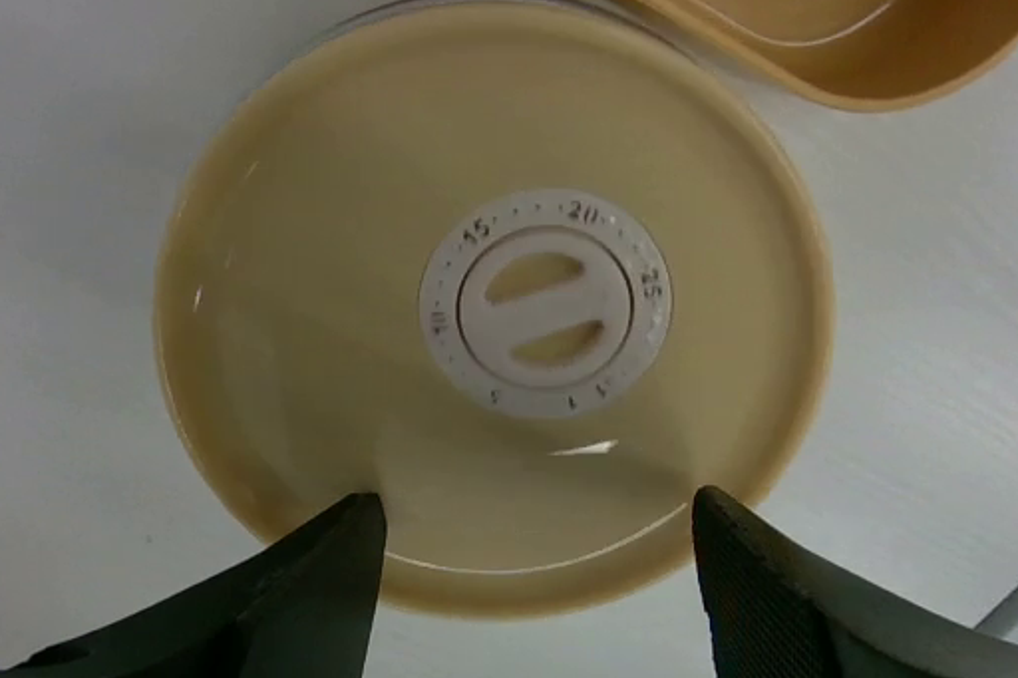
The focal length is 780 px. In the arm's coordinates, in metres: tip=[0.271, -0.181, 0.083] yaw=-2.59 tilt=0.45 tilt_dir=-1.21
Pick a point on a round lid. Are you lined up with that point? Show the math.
Round lid: pixel (490, 273)
Going straight down, the gripper lands at: (528, 498)
Error right in the image ≈ -0.006 m
Error up in the image ≈ 0.046 m
Image right, in the arm's axes = (cos(yaw), sin(yaw)) = (cos(-2.59), sin(-2.59)) = (-0.852, -0.524)
Image up, in the arm's axes = (-sin(yaw), cos(yaw)) = (0.524, -0.852)
Move = error right * image right + error up * image up = -0.006 * (-0.852, -0.524) + 0.046 * (0.524, -0.852) = (0.029, -0.036) m
Goal = tip + move = (0.271, -0.181) + (0.029, -0.036) = (0.300, -0.217) m
Length of the move = sqrt(0.029^2 + (-0.036)^2) = 0.046 m
Lined up (within 0.02 m)? 0.046 >= 0.02, so no
